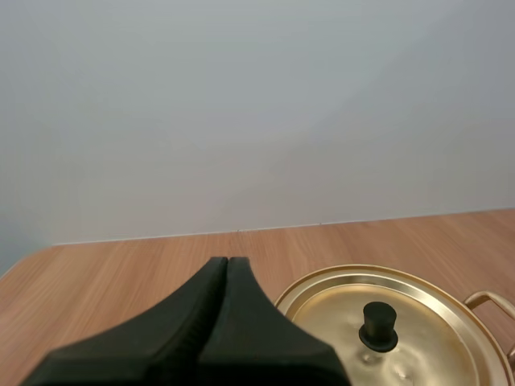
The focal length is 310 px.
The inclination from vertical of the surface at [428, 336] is 79 degrees.
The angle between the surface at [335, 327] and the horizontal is 16 degrees.
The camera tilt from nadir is 65 degrees.
